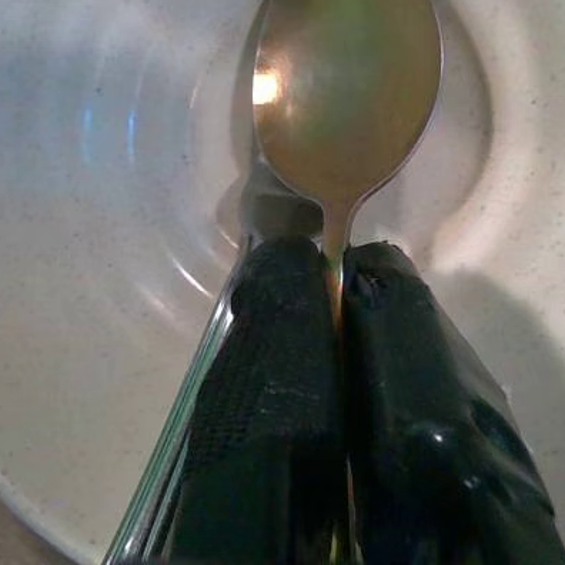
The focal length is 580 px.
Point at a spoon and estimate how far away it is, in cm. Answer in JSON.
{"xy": [347, 72], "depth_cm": 11.5}
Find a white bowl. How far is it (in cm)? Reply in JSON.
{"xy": [49, 137], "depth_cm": 13.3}
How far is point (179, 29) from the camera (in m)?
0.13
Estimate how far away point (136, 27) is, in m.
0.13
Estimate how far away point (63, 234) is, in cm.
13.5
